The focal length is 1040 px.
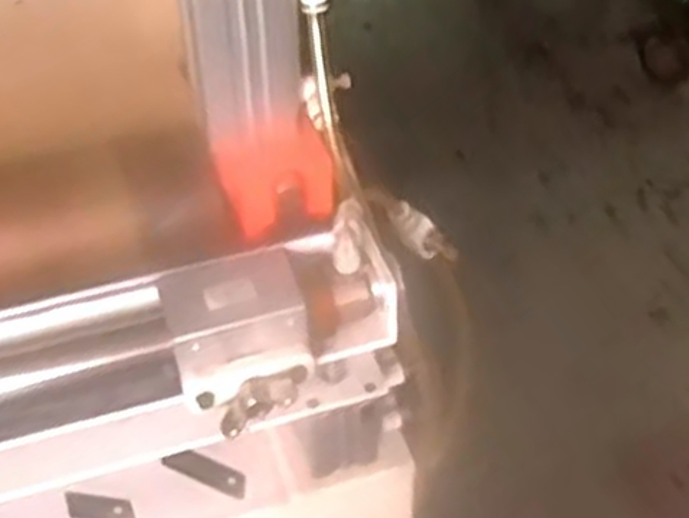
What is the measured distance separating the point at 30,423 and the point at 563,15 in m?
2.365

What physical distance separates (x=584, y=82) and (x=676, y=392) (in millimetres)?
932

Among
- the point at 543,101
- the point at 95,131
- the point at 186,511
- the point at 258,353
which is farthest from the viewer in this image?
the point at 543,101

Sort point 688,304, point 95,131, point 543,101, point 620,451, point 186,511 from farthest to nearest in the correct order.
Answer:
point 543,101
point 688,304
point 620,451
point 95,131
point 186,511

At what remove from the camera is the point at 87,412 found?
570 millimetres

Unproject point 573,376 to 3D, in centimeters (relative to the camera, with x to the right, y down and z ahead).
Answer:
(39.1, 20.0, 178.2)

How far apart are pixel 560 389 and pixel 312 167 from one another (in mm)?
1254

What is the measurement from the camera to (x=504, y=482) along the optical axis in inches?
61.69

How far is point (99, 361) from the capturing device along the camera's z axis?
0.562 meters

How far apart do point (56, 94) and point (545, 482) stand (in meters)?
0.983

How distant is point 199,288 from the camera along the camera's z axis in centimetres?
55.6

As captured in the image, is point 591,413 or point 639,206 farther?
point 639,206

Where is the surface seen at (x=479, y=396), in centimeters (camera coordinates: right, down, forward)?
(21.9, 22.2, 169.1)

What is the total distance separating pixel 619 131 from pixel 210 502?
167.2 cm

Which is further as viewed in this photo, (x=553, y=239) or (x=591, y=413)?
(x=553, y=239)

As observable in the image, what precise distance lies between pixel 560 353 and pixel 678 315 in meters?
0.257

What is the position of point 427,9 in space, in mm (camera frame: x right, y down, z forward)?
(201, -600, 2486)

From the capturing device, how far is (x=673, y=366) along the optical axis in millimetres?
1815

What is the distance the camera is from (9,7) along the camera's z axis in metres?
0.958

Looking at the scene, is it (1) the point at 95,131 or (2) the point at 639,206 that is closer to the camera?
(1) the point at 95,131

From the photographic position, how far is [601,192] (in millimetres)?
2073

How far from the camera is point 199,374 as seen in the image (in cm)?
55.0

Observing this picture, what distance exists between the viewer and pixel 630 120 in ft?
7.180
